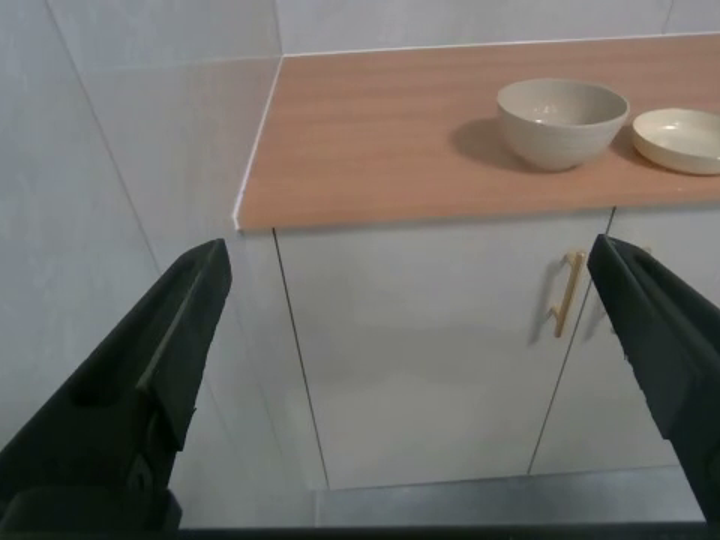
range the shallow cream dish at pixel (696, 140) to point (89, 23) (centimetres) = 67.5
the shallow cream dish at pixel (696, 140) distance from lens (centimetres) = 61.1
point (456, 57) distance from lens (centimetres) = 91.0
closest between point (521, 450) and point (167, 47) = point (167, 47)
est. distance point (81, 177) to point (449, 402) (centimetres) = 66.2
range to point (410, 212) (centimetres) = 51.6
